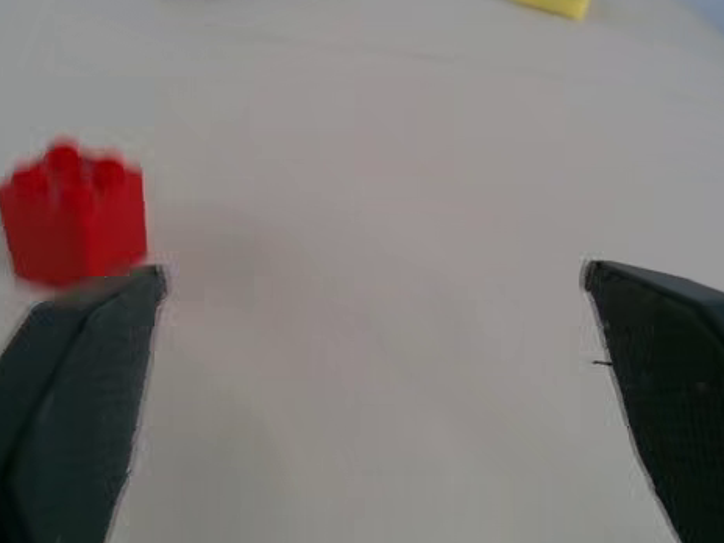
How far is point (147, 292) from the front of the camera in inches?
3.75

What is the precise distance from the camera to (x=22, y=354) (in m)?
0.066

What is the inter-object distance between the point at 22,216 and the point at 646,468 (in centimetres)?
17.4

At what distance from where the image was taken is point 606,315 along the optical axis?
10.0 cm

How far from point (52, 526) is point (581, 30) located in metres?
0.553

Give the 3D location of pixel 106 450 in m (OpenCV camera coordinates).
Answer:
(-0.031, 0.022, 0.076)

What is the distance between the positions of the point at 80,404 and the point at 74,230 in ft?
0.409

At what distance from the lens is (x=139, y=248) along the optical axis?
0.206 metres

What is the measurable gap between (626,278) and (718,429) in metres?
0.028

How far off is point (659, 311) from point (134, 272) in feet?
0.251

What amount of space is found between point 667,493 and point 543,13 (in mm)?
534

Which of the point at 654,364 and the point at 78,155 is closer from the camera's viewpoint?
the point at 654,364

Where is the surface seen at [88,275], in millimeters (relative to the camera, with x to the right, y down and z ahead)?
(-85, 1, 188)

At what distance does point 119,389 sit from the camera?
80 mm

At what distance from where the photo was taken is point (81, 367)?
6.9cm

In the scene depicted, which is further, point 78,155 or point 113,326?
point 78,155

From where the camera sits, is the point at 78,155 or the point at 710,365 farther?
the point at 78,155

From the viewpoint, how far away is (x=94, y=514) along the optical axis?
73 millimetres

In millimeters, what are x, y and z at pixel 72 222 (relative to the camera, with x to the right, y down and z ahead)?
(-84, -14, 176)

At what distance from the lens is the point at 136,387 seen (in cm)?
8.9

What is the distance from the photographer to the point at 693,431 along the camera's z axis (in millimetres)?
75
